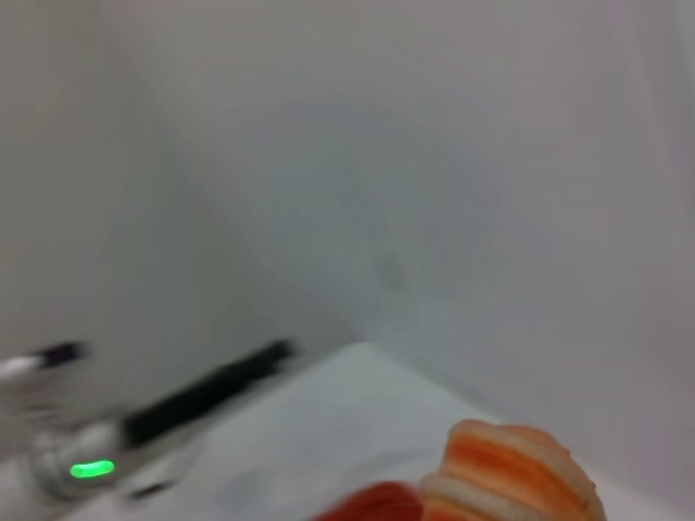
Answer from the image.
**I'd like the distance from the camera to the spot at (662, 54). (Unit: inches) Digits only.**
12

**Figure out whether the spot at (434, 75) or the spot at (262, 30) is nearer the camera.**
spot at (434, 75)

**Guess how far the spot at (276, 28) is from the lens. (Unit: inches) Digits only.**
26

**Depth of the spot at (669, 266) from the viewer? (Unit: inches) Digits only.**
15

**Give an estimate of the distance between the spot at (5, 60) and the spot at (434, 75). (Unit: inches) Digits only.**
25

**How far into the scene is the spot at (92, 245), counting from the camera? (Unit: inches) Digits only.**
37

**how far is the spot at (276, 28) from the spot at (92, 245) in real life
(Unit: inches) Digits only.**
18

